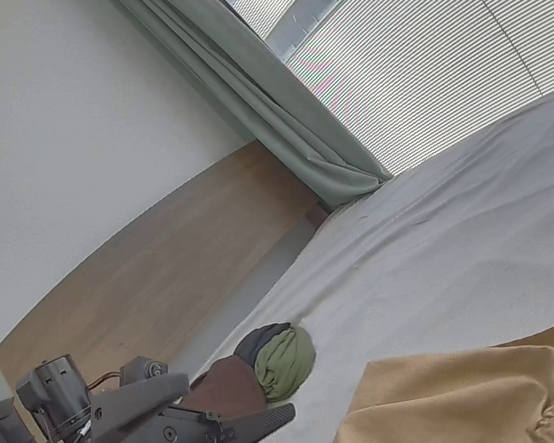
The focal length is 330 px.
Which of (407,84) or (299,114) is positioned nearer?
(407,84)

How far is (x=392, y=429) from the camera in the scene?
7.54 inches

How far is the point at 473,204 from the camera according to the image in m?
0.486

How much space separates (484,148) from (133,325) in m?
1.059

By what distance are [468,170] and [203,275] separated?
848 mm

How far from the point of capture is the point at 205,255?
1147mm

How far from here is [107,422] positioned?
15.2cm

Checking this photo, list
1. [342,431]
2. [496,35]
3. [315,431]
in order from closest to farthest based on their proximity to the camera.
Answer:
[342,431]
[315,431]
[496,35]

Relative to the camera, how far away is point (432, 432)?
0.527 ft

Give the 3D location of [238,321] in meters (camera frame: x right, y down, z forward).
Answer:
(-0.136, 0.325, 1.088)

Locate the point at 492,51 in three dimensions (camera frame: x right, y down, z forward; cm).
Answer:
(65.1, -60.4, 91.7)

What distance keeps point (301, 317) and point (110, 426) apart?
0.513m

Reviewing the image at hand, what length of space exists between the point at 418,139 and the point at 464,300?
1024mm

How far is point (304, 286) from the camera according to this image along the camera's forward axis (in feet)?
2.615

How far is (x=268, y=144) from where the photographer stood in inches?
54.16

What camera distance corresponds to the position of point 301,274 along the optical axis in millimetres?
938

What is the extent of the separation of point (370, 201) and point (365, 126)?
34.5cm

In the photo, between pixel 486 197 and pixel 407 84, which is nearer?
pixel 486 197

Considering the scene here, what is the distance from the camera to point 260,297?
116.7 cm

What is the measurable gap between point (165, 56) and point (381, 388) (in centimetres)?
170.0

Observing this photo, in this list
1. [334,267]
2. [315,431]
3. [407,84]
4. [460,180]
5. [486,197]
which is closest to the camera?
[315,431]

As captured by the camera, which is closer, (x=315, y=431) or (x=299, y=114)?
(x=315, y=431)

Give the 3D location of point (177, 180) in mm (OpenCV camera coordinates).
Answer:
(-369, -157, 1279)
